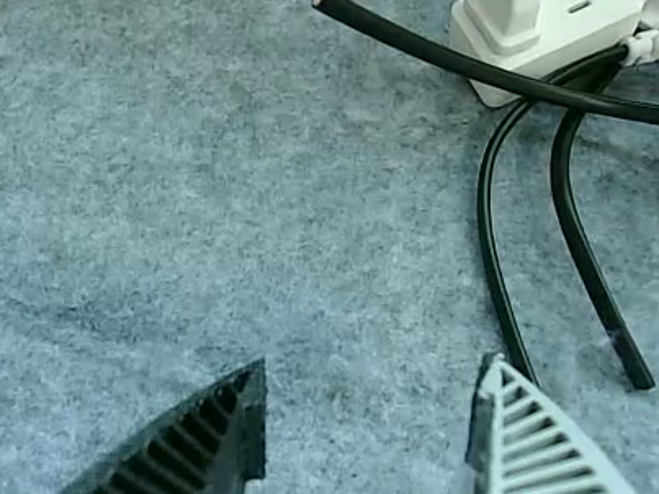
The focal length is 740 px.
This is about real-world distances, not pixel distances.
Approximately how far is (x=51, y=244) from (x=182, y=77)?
2.78 inches

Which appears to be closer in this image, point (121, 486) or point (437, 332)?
point (121, 486)

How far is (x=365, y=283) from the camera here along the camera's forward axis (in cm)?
20.2

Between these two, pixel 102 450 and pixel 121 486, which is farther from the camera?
pixel 102 450

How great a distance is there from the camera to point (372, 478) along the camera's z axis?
17.4 cm

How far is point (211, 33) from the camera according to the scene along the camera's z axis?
249 millimetres

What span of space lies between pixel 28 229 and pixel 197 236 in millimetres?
48

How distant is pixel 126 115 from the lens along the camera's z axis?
0.754ft

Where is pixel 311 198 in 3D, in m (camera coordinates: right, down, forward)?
(-0.005, -0.014, 0.216)

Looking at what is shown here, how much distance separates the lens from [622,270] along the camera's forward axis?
205 mm

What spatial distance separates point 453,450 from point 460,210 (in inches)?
2.80

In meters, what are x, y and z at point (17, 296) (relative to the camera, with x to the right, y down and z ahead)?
(-0.084, 0.013, 0.196)

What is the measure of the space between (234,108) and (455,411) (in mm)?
115

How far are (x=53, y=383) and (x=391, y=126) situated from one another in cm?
12.4

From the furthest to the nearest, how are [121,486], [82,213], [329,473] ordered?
[82,213], [329,473], [121,486]

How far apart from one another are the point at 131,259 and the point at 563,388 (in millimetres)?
119

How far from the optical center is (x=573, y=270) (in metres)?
0.205

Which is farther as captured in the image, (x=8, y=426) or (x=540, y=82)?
(x=540, y=82)

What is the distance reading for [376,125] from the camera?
0.231 metres

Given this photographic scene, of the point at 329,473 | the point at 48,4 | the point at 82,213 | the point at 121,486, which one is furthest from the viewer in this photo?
the point at 48,4

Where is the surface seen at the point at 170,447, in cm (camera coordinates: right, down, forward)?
(-2.3, 2.9, 10.4)

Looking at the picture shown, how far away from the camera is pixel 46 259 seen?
202 mm

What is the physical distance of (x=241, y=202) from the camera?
21.5 centimetres
